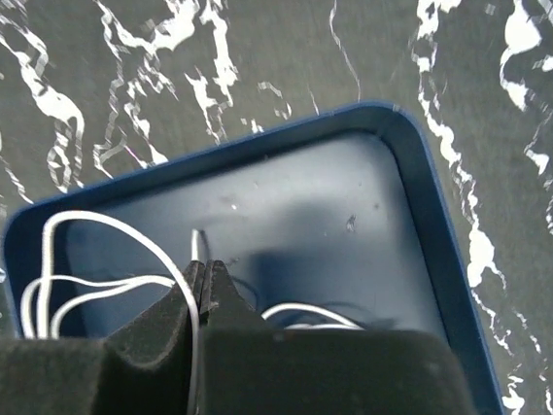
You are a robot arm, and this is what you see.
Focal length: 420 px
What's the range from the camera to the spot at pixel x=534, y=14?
21.9 centimeters.
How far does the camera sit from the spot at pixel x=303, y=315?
21.6 centimeters.
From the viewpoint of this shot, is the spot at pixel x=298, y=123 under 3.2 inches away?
No.
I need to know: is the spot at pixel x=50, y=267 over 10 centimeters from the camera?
Yes.
